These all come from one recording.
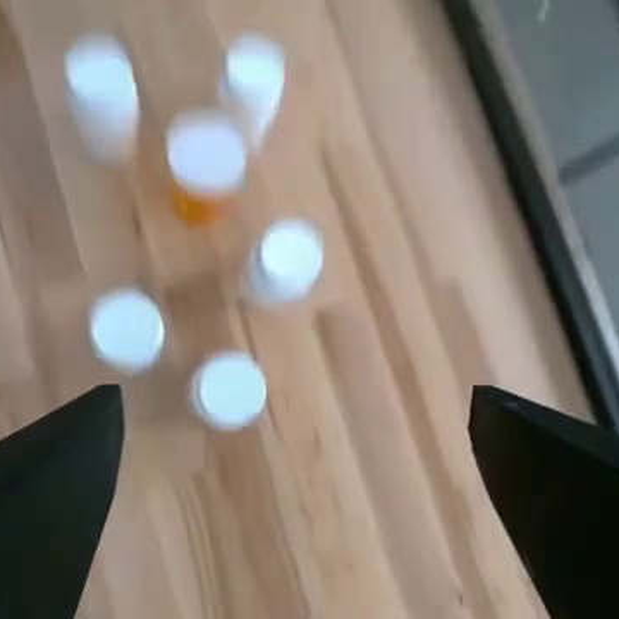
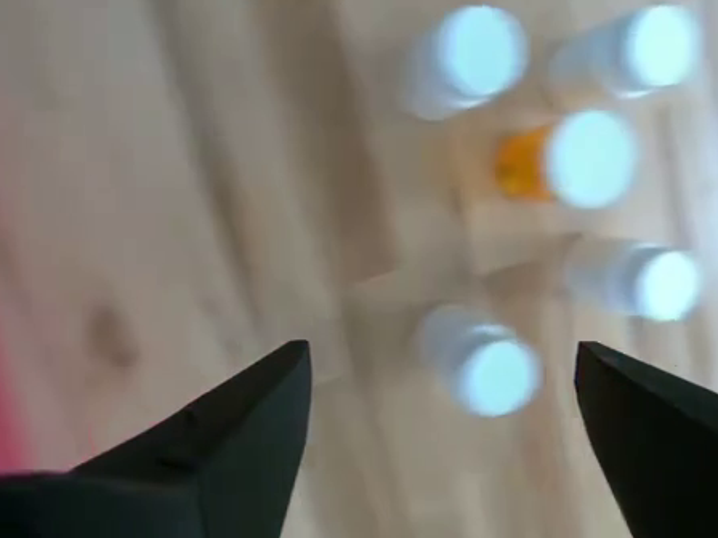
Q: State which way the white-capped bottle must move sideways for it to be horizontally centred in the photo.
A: Left.
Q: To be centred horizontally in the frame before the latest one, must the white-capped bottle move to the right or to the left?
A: Right.
